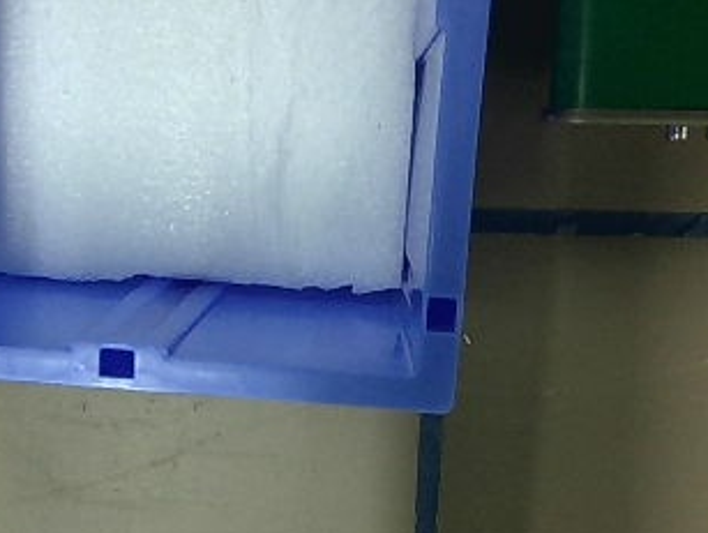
Input: How much distance separates the camera from the spot at <100, 414>? Measure in centimeters.
Output: ~48 centimetres
Input: Which is the closer of the two, the spot at <208, 206> or the spot at <416, 497>?
Output: the spot at <208, 206>
Input: How far is the spot at <273, 430> from where the picture was taken? Measure in centimeters.
Output: ~48 centimetres
Input: Give me the range from the camera to the spot at <568, 310>. Measure in centimeters.
Output: ~46 centimetres
Input: How far is the spot at <54, 326> from me, looking through this camera? Measure in centimeters.
Output: ~36 centimetres
Input: Range to the spot at <598, 370>? Measure in centimeters.
Output: ~47 centimetres
